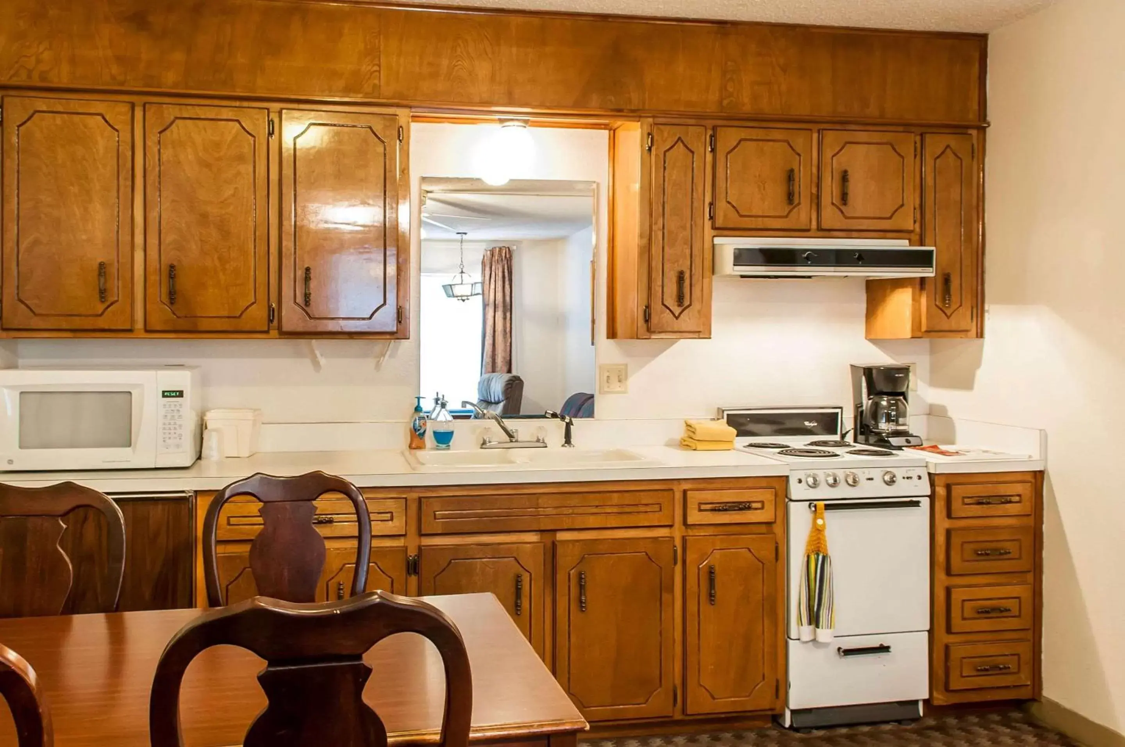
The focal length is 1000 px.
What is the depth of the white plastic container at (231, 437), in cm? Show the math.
Opposite edges: (204, 434), (259, 433)
Actual size ~ 19.3 cm
Size in the image = sqrt((259 - 204)**2 + (434 - 433)**2) = 55 px
Depth = focal length * actual size / size in the image = 1000 * 19.3 / 55 = 350.9 cm
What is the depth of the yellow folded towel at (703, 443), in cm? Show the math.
Opposite edges: (679, 442), (734, 445)
Actual size ~ 21.1 cm
Size in the image = sqrt((734 - 679)**2 + (445 - 442)**2) = 55 px
Depth = focal length * actual size / size in the image = 1000 * 21.1 / 55 = 383.6 cm
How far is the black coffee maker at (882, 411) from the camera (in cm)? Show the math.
Opposite edges: (889, 364), (889, 448)
Actual size ~ 34.3 cm
Size in the image = 448 - 364 = 84 px
Depth = focal length * actual size / size in the image = 1000 * 34.3 / 84 = 408.3 cm
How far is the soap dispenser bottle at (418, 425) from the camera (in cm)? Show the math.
Opposite edges: (419, 395), (416, 449)
Actual size ~ 20.4 cm
Size in the image = sqrt((419 - 416)**2 + (449 - 395)**2) = 54 px
Depth = focal length * actual size / size in the image = 1000 * 20.4 / 54 = 377.8 cm
